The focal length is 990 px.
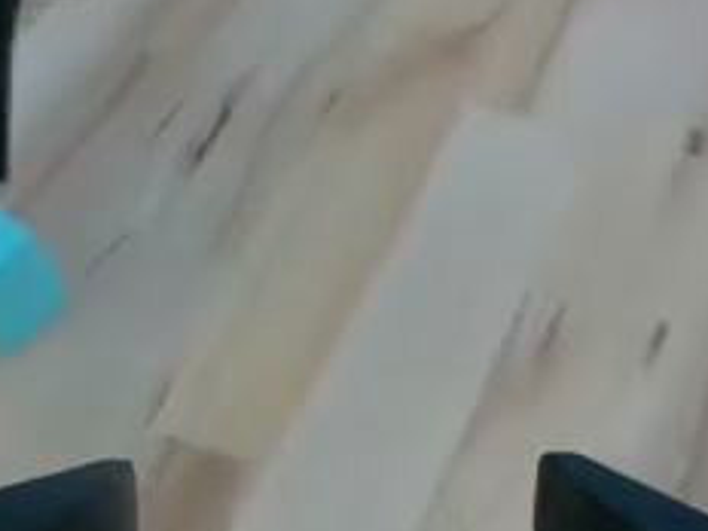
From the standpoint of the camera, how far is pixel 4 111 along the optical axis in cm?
25.0

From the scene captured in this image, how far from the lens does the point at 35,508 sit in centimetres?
8.4

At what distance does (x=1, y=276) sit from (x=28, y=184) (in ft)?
0.23

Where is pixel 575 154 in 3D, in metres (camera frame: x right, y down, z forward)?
(0.067, -0.034, 0.319)

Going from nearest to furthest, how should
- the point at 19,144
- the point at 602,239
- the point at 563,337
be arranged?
the point at 563,337 < the point at 602,239 < the point at 19,144

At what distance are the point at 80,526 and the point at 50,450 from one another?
200 mm

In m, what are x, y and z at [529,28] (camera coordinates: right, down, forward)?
(0.060, -0.082, 0.362)

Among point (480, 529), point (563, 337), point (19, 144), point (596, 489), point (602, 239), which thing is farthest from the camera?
point (19, 144)

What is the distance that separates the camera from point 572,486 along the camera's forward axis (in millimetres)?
97

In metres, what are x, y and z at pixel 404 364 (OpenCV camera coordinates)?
(0.013, 0.028, 0.276)

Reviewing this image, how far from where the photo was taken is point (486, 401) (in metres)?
0.27

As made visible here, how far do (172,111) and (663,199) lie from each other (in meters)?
0.17

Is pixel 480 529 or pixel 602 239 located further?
pixel 602 239

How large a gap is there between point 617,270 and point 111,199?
0.17 m

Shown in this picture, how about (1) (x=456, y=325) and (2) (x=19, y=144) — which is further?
(2) (x=19, y=144)

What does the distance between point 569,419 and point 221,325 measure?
103 mm

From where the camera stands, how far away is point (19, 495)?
90mm

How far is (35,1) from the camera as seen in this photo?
0.42 metres

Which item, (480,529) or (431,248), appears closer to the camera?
(480,529)

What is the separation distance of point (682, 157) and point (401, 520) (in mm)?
145

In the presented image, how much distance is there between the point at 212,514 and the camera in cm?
25.3

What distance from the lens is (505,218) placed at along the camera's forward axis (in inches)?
12.04

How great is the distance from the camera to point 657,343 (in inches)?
10.66
